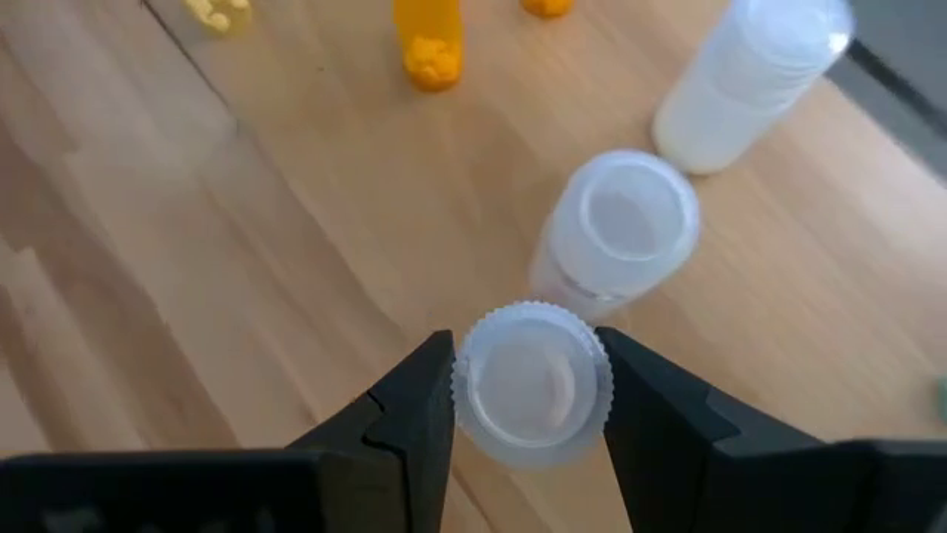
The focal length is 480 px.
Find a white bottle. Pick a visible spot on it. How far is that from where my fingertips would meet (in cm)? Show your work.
Where the fingertips would meet: at (529, 348), depth ≈ 10.9 cm
White bottle: at (777, 42), depth ≈ 12.6 cm
Ahead = object depth - fingertip depth = 12.6 - 10.9 = 1.7 cm
Right of the fingertips ≈ 6.8 cm
Down from the fingertips ≈ -7.8 cm
Straight-line distance = √(ahead² + right² + down²) = √(1.7² + 6.8² + (-7.8)²) = 10.5 cm
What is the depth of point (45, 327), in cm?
30.0
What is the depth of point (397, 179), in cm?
17.5
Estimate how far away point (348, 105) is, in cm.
18.3
